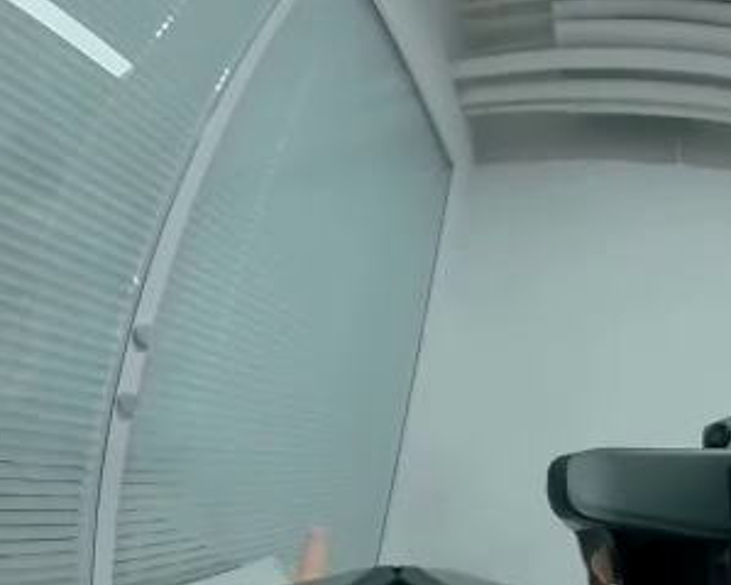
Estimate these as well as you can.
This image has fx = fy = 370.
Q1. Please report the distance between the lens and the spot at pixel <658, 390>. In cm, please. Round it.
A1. Estimated at 111 cm.

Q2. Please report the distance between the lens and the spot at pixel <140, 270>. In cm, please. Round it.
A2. Estimated at 58 cm.

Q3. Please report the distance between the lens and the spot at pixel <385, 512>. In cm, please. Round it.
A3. Estimated at 124 cm.

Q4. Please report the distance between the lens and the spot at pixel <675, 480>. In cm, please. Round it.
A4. Estimated at 8 cm.

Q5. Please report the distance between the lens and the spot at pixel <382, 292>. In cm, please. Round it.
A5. Estimated at 126 cm.

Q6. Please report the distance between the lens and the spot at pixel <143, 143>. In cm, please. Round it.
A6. Estimated at 58 cm.

